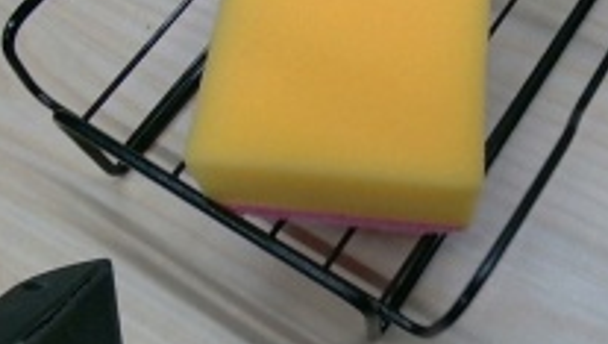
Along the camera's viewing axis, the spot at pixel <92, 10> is 265mm out.
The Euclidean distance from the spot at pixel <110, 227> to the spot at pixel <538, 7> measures 174mm.
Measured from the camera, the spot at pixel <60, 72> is 253mm away.
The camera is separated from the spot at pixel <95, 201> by 227mm.
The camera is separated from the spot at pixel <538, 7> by 239mm.
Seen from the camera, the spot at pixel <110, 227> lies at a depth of 221mm.
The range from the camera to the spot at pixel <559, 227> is 200mm.
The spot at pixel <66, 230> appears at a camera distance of 223mm.
